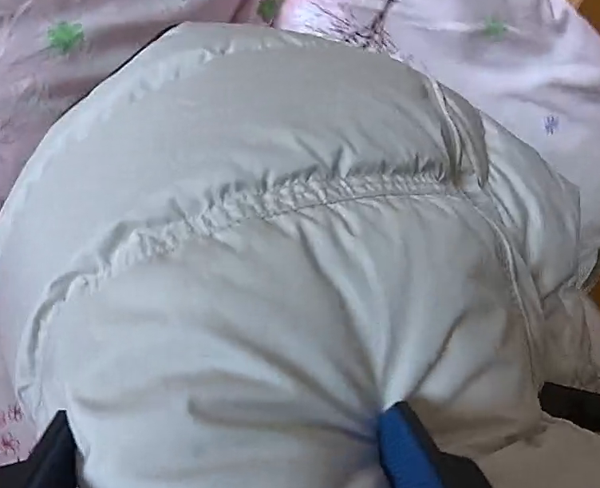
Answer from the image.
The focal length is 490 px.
How far is pixel (577, 57) from pixel (562, 51) in centimeters? Format: JSON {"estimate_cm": 1.8}
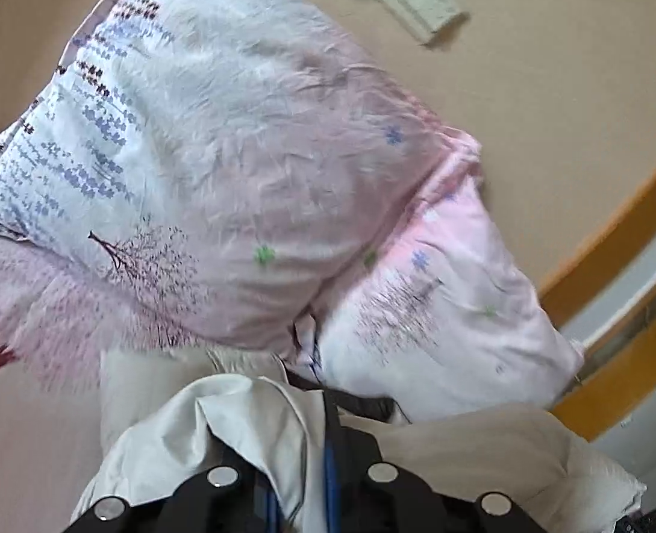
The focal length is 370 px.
How far is pixel (354, 385) from pixel (597, 273) in centimeters? Format: JSON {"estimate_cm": 60.0}
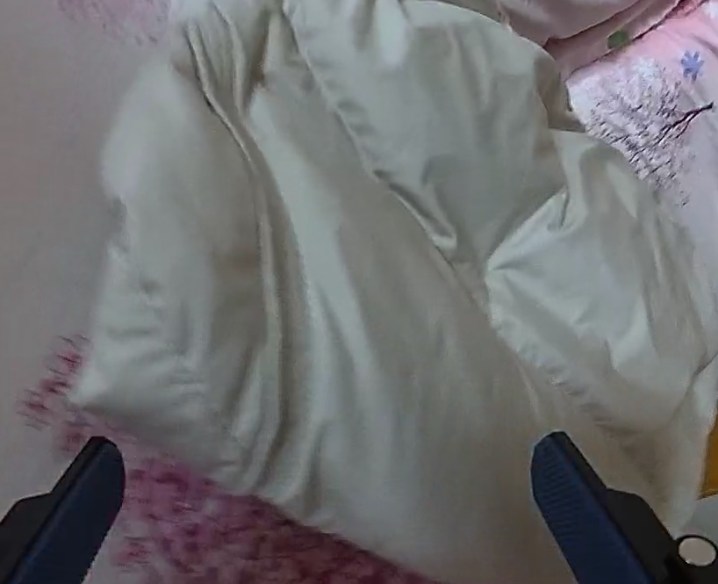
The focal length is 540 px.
How far is pixel (621, 91) from pixel (154, 388) in centimeters? Format: JSON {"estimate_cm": 41.6}
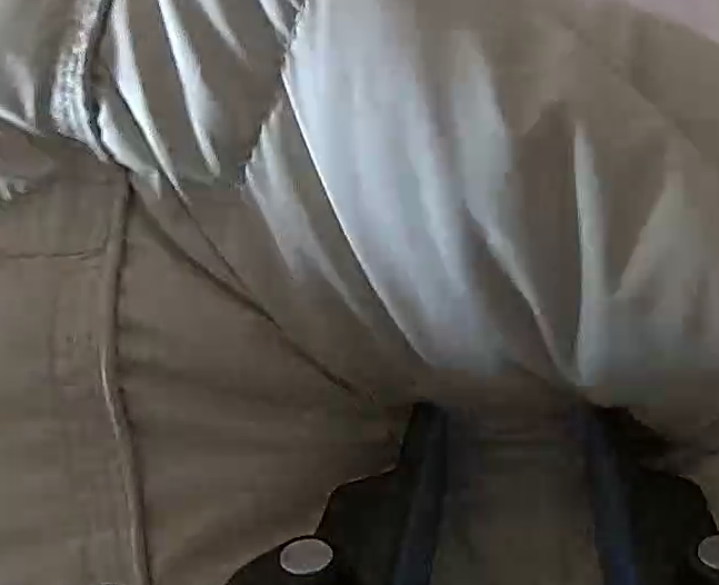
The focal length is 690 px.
How far is pixel (418, 532) from pixel (280, 295) in centimeters? Format: JSON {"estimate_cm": 4.8}
